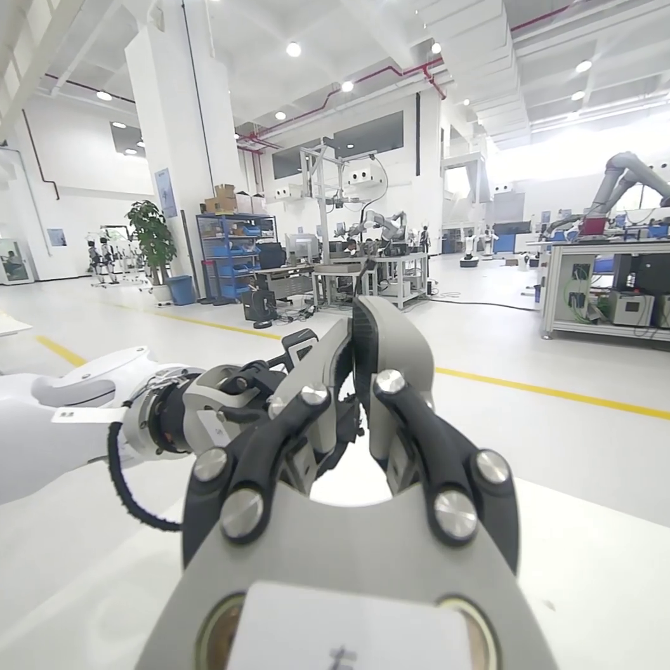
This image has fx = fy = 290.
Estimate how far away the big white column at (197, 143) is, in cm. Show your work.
Real span ≈ 117.4 cm
Endpoints: (147, 154), (233, 136)
Span in the image = √((233 − 147)² + (154 − 136)²) = 88 px
Depth = focal length × real span ÷ span in the image = 290 × 117.4 ÷ 88 = 386.9 cm
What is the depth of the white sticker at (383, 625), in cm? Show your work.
Real span ≈ 3.6 cm
Endpoints: (238, 625), (466, 625)
Span in the image = 466 − 238 = 228 px
Depth = focal length × real span ÷ span in the image = 290 × 3.6 ÷ 228 = 4.6 cm
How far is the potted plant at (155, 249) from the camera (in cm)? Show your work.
Real span ≈ 47.0 cm
Endpoints: (144, 254), (174, 243)
Span in the image = √((174 − 144)² + (254 − 243)²) = 32 px
Depth = focal length × real span ÷ span in the image = 290 × 47.0 ÷ 32 = 425.9 cm
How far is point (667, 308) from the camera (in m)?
2.315
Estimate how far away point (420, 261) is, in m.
4.245
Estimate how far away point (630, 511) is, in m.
1.065
